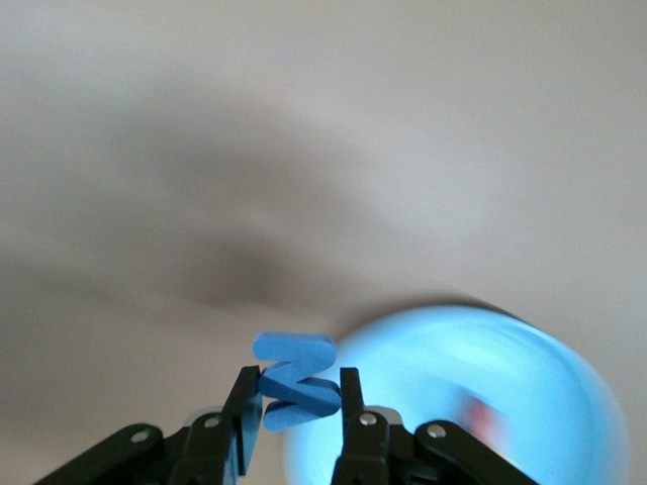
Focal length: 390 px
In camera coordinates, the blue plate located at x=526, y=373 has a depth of 24.6 cm.
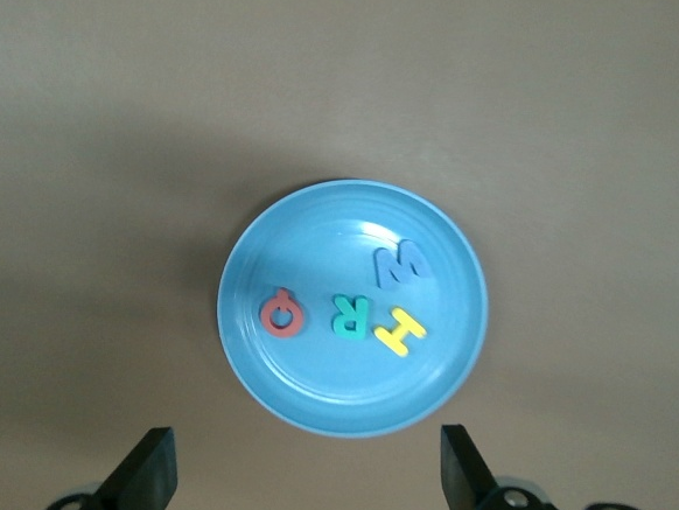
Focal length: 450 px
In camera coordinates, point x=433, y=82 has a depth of 32.0 cm.
